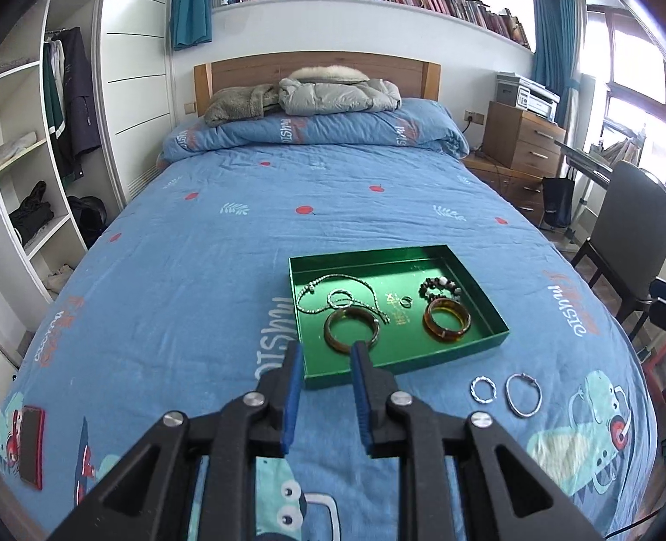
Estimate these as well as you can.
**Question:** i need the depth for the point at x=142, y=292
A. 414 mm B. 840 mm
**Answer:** A

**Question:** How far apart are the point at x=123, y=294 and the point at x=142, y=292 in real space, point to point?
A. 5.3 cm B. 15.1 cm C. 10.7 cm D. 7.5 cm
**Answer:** A

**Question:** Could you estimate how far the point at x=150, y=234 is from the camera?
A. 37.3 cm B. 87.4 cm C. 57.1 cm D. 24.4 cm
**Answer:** C

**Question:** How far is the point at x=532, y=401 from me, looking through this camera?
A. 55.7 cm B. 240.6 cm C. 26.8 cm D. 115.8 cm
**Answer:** C

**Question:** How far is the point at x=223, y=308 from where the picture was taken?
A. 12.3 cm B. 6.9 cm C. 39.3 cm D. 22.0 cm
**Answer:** C

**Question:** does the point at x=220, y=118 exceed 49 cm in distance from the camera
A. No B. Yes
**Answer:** B

